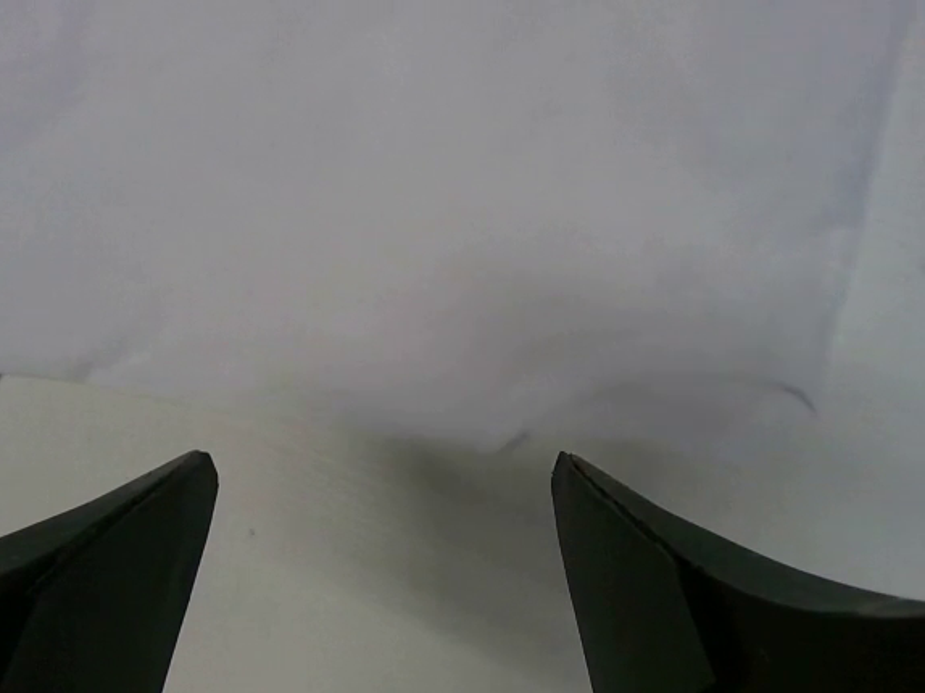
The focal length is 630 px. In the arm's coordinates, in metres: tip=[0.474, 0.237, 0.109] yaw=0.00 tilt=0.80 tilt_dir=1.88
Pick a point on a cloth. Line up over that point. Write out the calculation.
Cloth: pixel (482, 224)
Going straight down, the gripper lands at: (462, 412)
Gap right in the image ≈ 0.007 m
Gap up in the image ≈ 0.066 m
Image right, in the arm's axes = (cos(yaw), sin(yaw)) = (cos(0.00), sin(0.00)) = (1.000, 0.000)
Image up, in the arm's axes = (-sin(yaw), cos(yaw)) = (0.000, 1.000)
Move = gap right * image right + gap up * image up = 0.007 * (1.000, 0.000) + 0.066 * (0.000, 1.000) = (0.007, 0.066) m
Target = tip + move = (0.474, 0.237) + (0.007, 0.066) = (0.481, 0.303) m
Distance to move = sqrt(0.007^2 + 0.066^2) = 0.066 m
Lined up already (within 0.02 m)? 0.066 >= 0.02, so no
